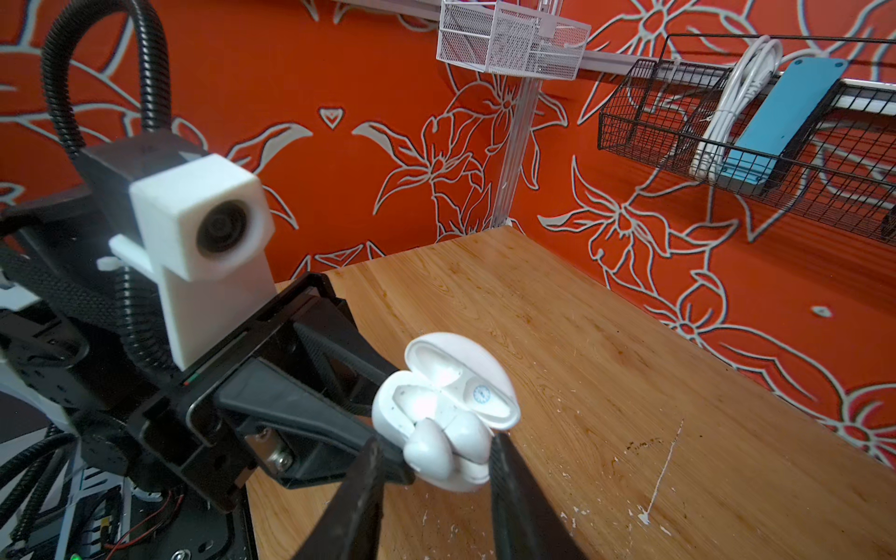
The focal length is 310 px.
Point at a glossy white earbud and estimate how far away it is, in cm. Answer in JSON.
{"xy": [427, 448], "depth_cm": 10.1}
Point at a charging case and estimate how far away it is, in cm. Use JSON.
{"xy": [455, 381], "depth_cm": 11.9}
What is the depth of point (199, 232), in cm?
10.0
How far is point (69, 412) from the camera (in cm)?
21.9
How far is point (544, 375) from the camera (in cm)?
48.1
